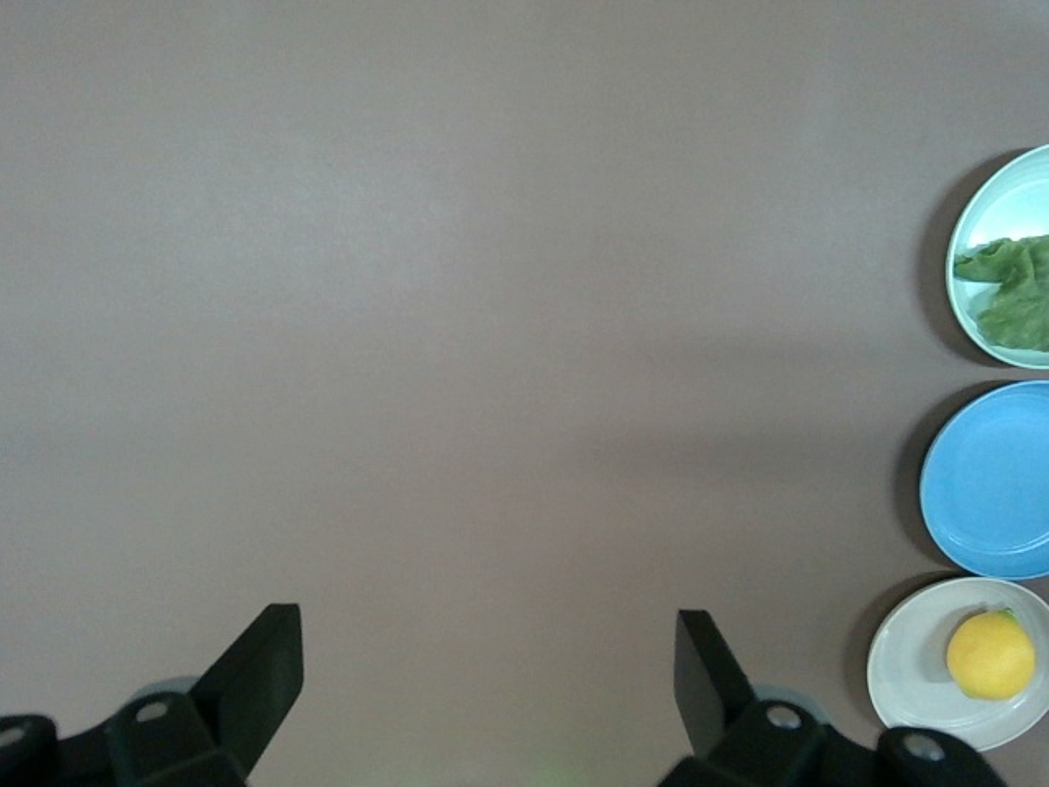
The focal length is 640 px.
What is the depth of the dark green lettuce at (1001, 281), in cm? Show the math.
Physical size ≈ 9.5 cm
Endpoints: (1001, 240), (1001, 345)
Size in pixels = 345 - 240 = 105 px
Distance = focal length * physical size / size in pixels = 640 * 9.5 / 105 = 57.9 cm
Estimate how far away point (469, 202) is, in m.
0.58
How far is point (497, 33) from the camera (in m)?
0.55
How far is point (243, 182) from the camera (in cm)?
57.3
